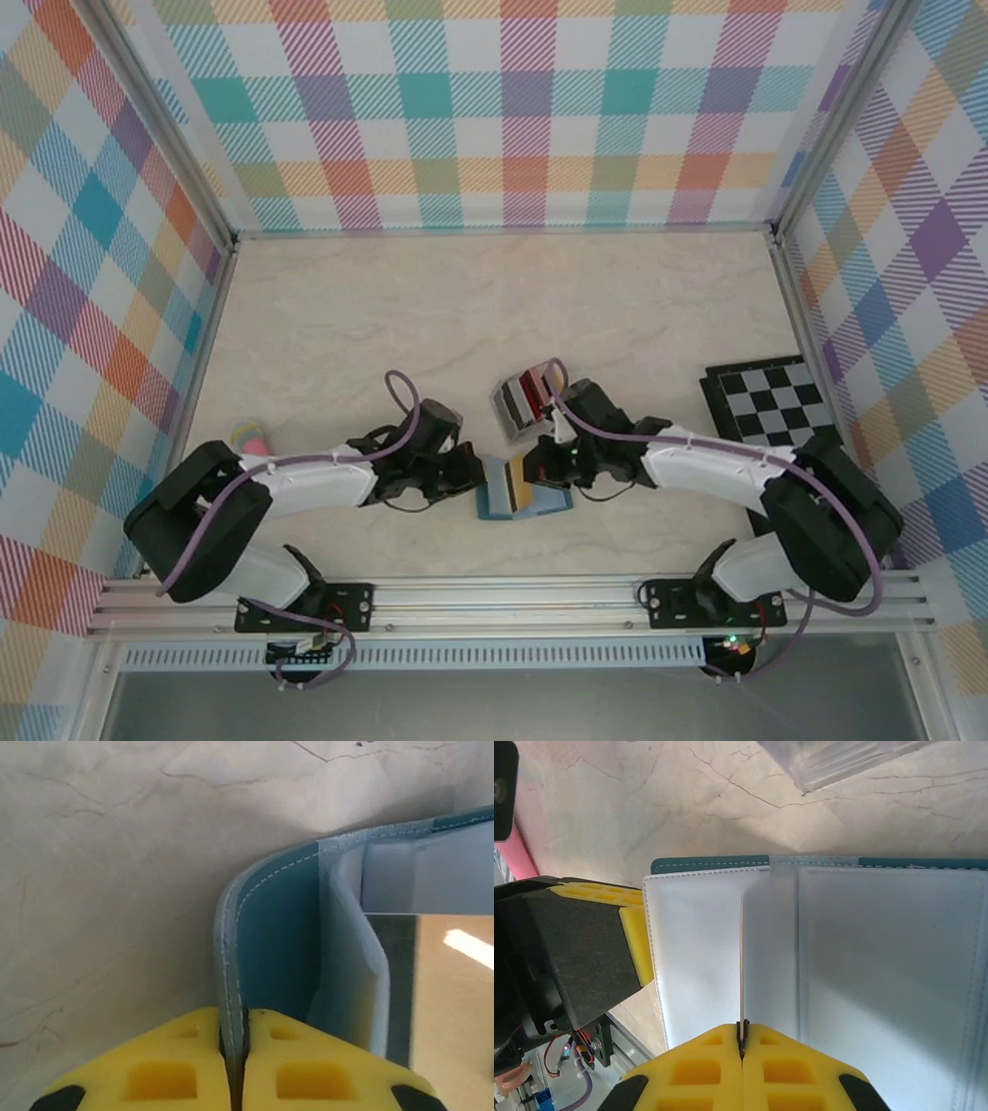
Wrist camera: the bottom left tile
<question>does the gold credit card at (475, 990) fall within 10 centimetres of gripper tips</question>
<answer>yes</answer>
